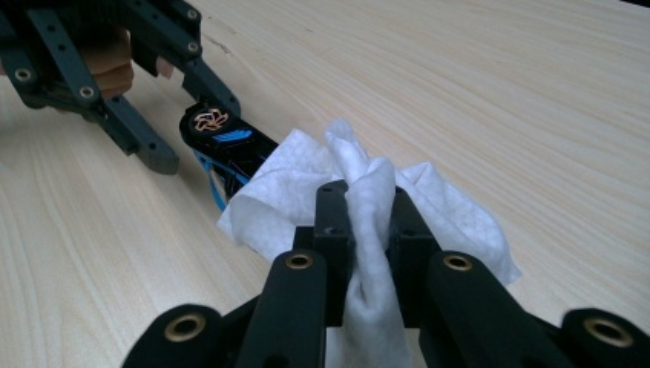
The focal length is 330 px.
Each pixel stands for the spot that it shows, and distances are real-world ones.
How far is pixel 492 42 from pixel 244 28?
0.820 ft

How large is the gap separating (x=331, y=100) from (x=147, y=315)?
0.19 meters

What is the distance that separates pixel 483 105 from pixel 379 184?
0.662 feet

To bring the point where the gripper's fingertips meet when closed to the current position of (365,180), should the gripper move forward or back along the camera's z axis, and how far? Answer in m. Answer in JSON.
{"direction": "back", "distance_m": 0.017}

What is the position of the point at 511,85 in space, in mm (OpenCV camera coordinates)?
(152, -81, 268)

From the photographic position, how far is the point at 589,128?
233 mm

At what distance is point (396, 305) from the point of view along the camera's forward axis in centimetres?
7.6

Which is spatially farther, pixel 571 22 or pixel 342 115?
pixel 571 22

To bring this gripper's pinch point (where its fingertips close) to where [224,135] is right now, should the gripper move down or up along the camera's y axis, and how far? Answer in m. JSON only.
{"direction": "up", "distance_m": 0.032}

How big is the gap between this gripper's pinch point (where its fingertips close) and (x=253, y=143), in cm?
6.7

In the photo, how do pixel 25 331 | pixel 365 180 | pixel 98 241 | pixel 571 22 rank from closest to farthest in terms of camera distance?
1. pixel 365 180
2. pixel 25 331
3. pixel 98 241
4. pixel 571 22

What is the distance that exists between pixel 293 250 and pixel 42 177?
0.824ft

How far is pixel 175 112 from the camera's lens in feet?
0.89

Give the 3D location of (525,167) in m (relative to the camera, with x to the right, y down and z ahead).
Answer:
(0.130, -0.011, 0.214)

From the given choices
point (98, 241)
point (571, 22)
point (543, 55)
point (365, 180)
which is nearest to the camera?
point (365, 180)

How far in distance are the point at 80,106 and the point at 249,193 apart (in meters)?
0.11

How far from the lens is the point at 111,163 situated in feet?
0.78

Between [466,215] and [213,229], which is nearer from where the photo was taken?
[466,215]

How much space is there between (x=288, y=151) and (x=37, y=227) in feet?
0.61

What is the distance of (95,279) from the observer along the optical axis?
18.2 cm

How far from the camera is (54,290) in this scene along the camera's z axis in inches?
7.06

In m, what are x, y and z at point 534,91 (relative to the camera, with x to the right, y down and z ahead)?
(0.167, -0.074, 0.261)

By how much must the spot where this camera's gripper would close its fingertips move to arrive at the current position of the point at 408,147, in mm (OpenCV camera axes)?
(50, -34, 118)

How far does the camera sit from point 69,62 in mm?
147

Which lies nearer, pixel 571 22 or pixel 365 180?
pixel 365 180

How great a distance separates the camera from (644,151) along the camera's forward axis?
0.711 feet

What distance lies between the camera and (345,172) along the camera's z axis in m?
0.10
